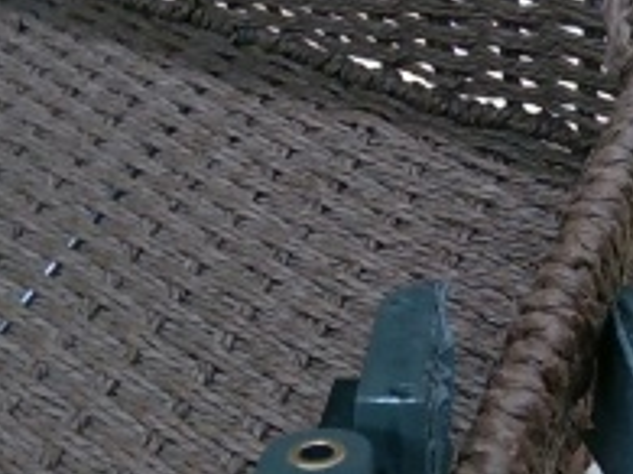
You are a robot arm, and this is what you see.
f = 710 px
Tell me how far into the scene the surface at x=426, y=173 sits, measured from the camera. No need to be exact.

0.23 m or so.

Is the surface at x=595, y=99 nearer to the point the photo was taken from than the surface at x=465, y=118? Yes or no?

yes

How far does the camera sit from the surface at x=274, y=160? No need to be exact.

Maybe 0.25 m.

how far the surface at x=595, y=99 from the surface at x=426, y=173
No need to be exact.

About 0.06 m.

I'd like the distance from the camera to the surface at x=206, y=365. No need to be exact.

It's about 0.22 m away.

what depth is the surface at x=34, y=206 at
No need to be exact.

That's 0.27 m.

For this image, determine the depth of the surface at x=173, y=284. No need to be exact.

Its depth is about 0.24 m.

